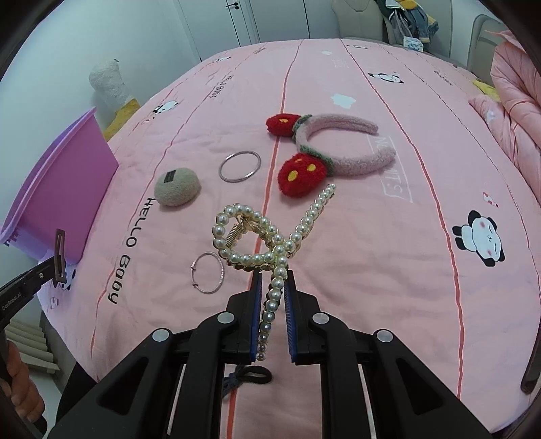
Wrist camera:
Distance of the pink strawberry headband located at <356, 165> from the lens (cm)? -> 25.3 cm
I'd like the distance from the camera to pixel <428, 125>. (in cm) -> 31.6 cm
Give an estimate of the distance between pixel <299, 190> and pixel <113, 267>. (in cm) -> 31.2 cm
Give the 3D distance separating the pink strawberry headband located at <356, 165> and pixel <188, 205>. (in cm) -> 24.9 cm
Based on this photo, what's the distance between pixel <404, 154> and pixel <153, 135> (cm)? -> 58.3 cm
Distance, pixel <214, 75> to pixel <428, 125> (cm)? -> 78.7 cm
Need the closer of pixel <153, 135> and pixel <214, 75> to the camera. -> pixel <153, 135>
